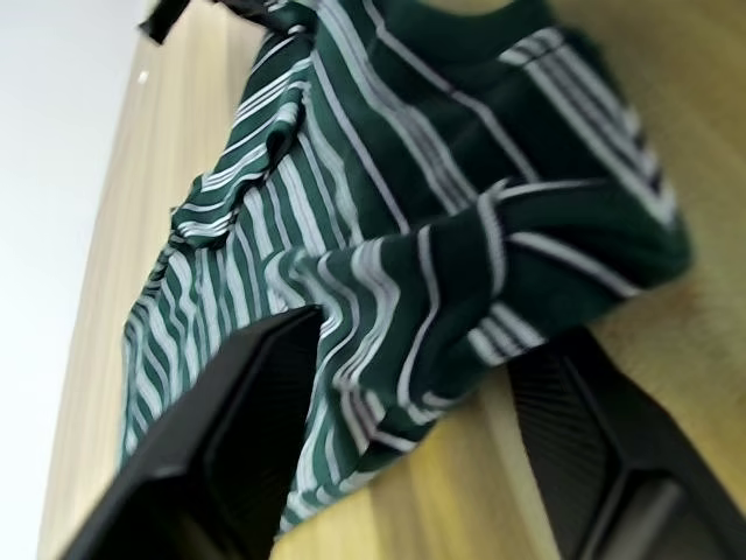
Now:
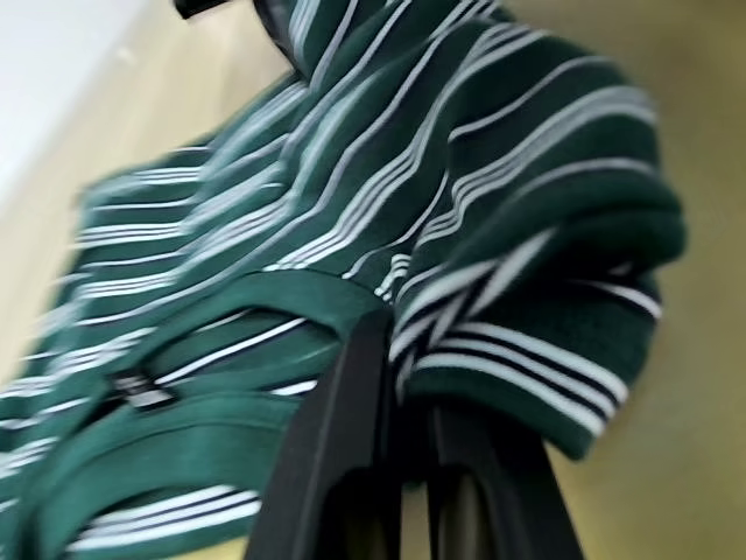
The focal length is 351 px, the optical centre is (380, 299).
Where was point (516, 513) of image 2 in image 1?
on the gripper
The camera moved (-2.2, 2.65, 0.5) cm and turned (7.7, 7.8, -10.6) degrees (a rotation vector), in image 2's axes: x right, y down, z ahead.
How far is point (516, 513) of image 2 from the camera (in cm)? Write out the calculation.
Match in image 1: it moves with the camera, so can't triangulate
Depth ≈ 4.7 cm
